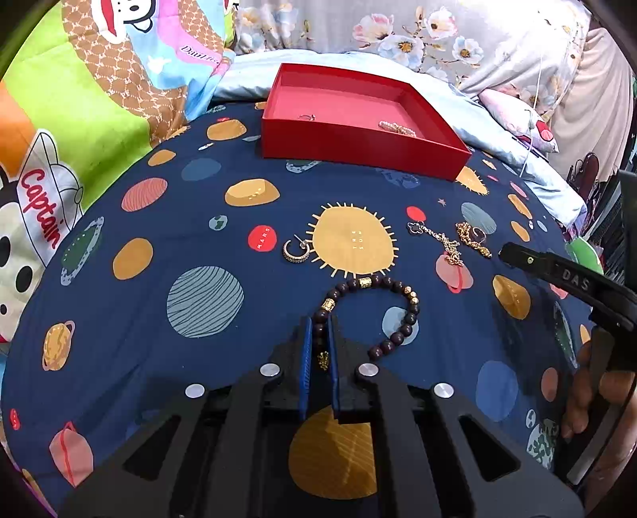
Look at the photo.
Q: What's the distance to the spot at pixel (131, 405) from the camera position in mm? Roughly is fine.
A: about 80 mm
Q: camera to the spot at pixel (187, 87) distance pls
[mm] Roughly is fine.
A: about 286 mm
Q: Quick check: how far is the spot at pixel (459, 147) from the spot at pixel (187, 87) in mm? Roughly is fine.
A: about 421 mm
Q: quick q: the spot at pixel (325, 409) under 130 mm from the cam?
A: yes
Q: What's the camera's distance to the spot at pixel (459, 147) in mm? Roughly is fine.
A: about 252 mm
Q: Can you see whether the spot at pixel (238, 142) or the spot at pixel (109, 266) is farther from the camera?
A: the spot at pixel (238, 142)
